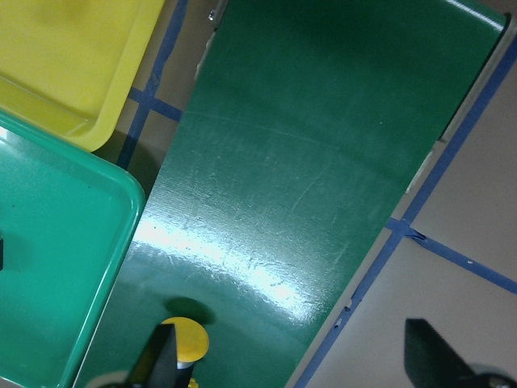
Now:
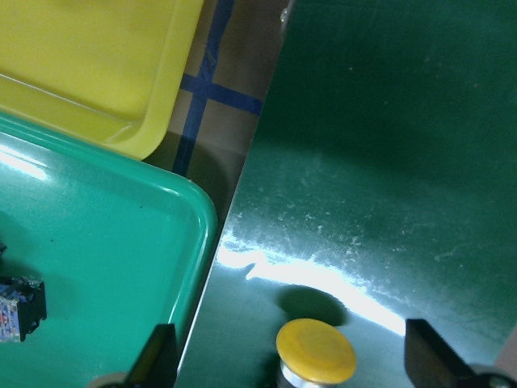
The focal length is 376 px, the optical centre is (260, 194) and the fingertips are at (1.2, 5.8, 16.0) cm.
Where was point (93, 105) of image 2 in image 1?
[59, 103]
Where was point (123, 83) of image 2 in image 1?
[86, 88]
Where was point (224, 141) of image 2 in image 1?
[160, 143]
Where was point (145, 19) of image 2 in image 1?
[106, 40]
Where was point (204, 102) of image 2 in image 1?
[147, 111]
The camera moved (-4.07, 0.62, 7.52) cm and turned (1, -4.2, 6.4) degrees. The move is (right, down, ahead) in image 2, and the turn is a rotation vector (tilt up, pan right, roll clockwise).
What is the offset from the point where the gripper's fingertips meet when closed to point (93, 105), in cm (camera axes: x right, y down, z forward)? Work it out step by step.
Same point in image 1: (59, 103)
Lens distortion: small
Without the rotation = (59, 103) rotated by (-1, 4.2, -6.4) degrees = (86, 134)
Shift in y = 134 - 105 = 29 px
Pixels from centre = 134 - 194 = -60 px
Depth = (focal length * move down - pixels from centre * move ahead) / shift = (376 * 0.62 - (-60) * 7.52) / 29 = (233.12 - (-451.2)) / 29 = 684.32 / 29 = 23.6 cm
Right of the camera = (x - centre x) * depth / focal length = (93 - 260) * 23.6 / 376 = -10.5 cm
Down from the camera = (y - centre y) * depth / focal length = (105 - 194) * 23.6 / 376 = -5.6 cm
From the fingertips = (right, down, depth) - fingertips = (-10.5, -5.6, 23.6) - (1.2, 5.8, 16.0) = (-11.7, -11.4, 7.6) cm
Is that point where the fingertips would close? no
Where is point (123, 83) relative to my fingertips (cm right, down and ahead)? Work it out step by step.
Same point in image 1: (86, 88)
Lens distortion: small
Without the rotation = (86, 88) rotated by (-1, 4.2, -6.4) degrees = (109, 116)
Shift in y = 116 - 83 = 33 px
Pixels from centre = 116 - 194 = -78 px
Depth = (focal length * move down - pixels from centre * move ahead) / shift = (376 * 0.62 - (-78) * 7.52) / 33 = (233.12 - (-586.56)) / 33 = 819.68 / 33 = 24.8 cm
Right of the camera = (x - centre x) * depth / focal length = (123 - 260) * 24.8 / 376 = -9.0 cm
Down from the camera = (y - centre y) * depth / focal length = (83 - 194) * 24.8 / 376 = -7.3 cm
From the fingertips = (right, down, depth) - fingertips = (-9.0, -7.3, 24.8) - (1.2, 5.8, 16.0) = (-10.2, -13.1, 8.8) cm
Is that point where the fingertips would close? no
